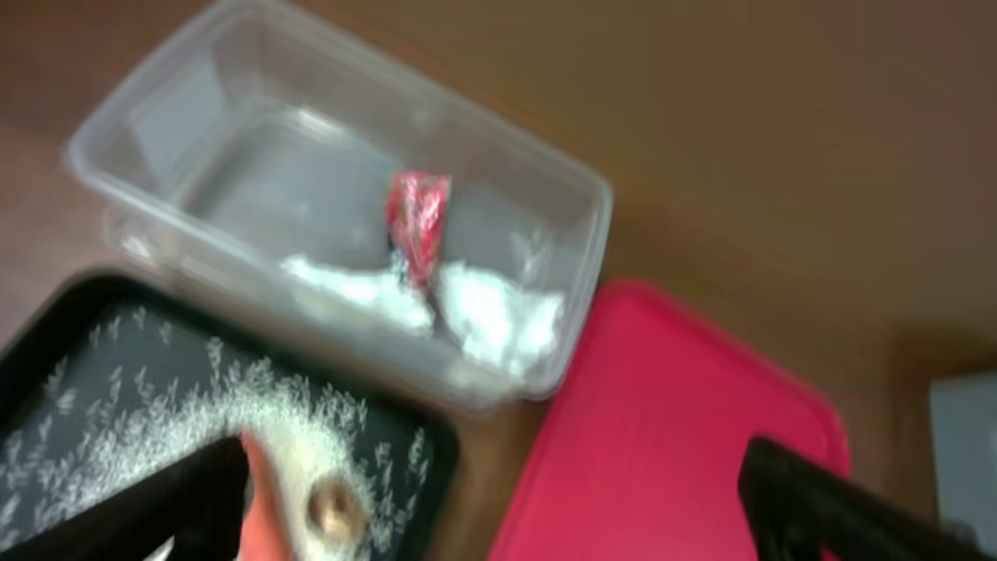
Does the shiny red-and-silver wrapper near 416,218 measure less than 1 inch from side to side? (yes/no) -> No.
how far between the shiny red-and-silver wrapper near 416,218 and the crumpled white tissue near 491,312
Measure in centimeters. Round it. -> 11 centimeters.
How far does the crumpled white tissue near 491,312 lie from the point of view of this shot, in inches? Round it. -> 15 inches.
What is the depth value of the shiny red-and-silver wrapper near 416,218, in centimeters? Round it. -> 43 centimeters.
